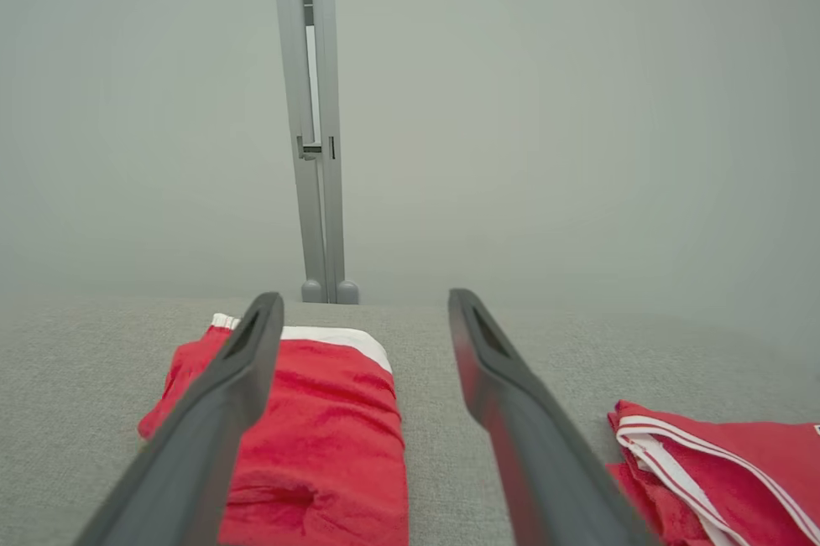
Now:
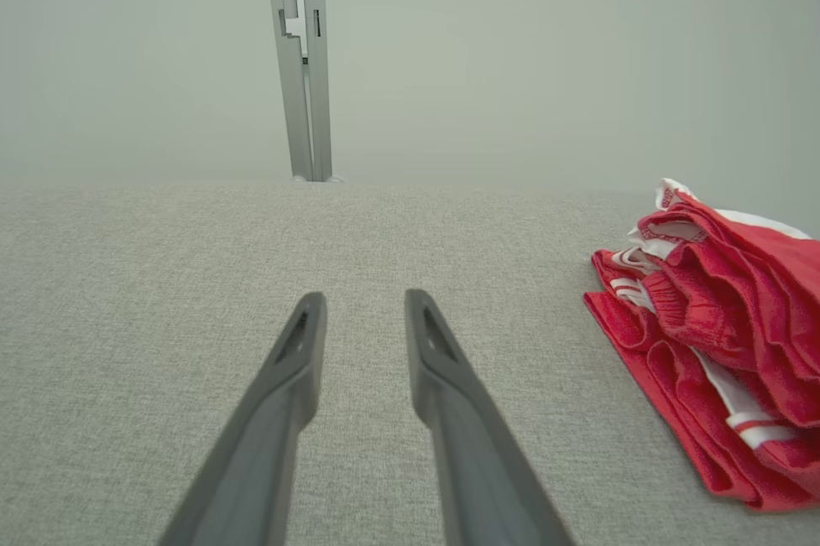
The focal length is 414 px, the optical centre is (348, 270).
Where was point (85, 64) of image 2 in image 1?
[115, 178]
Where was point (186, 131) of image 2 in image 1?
[206, 238]
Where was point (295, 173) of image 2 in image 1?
[308, 277]
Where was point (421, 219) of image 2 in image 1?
[432, 361]
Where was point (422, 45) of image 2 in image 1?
[430, 166]
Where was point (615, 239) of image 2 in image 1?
[631, 387]
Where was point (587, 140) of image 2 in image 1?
[596, 250]
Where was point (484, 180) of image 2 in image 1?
[495, 286]
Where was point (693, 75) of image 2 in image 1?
[697, 189]
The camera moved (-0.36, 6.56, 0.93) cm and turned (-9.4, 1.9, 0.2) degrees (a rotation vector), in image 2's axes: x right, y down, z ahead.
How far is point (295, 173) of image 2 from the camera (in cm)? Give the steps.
Match in image 1: (308, 277)
Lens distortion: small
With the camera's turn undone = (308, 277) rotated by (9.4, -1.9, -0.2) degrees = (293, 209)
Disparity in y = 209 - 173 = 36 px
Pixels from centre = 209 - 270 = -61 px
Depth = (focal length * move down - pixels from centre * move ahead) / disparity = (414 * 6.56 - (-61) * 0.93) / 36 = (2715.84 - (-56.73)) / 36 = 2772.57 / 36 = 77.0 cm
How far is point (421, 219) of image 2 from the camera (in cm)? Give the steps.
Match in image 1: (432, 361)
Lens distortion: small
With the camera's turn undone = (432, 361) rotated by (9.4, -1.9, -0.2) degrees = (416, 291)
Disparity in y = 291 - 219 = 72 px
Pixels from centre = 291 - 270 = 21 px
Depth = (focal length * move down - pixels from centre * move ahead) / disparity = (414 * 6.56 - 21 * 0.93) / 72 = (2715.84 - 19.53) / 72 = 2696.31 / 72 = 37.4 cm
